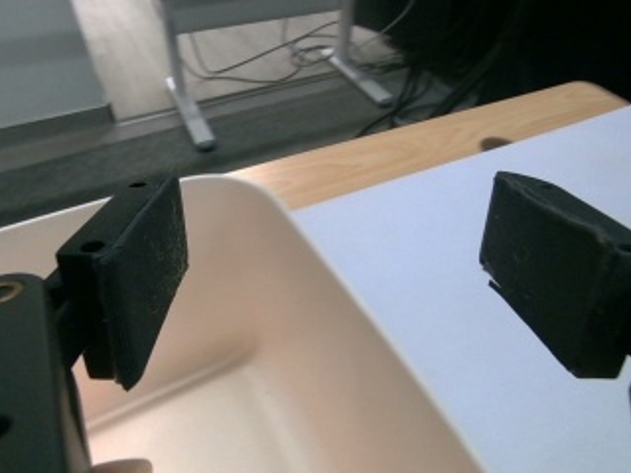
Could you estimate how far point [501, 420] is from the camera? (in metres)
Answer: Approximately 0.269 metres.
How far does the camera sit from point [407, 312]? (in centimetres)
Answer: Point [407, 312] sits about 32.1 centimetres away.
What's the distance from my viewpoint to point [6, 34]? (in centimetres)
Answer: About 134.1 centimetres.
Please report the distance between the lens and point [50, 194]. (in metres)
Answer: Around 1.359 metres.
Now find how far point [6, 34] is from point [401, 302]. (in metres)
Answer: The distance is about 1.622 metres.
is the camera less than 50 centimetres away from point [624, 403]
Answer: Yep
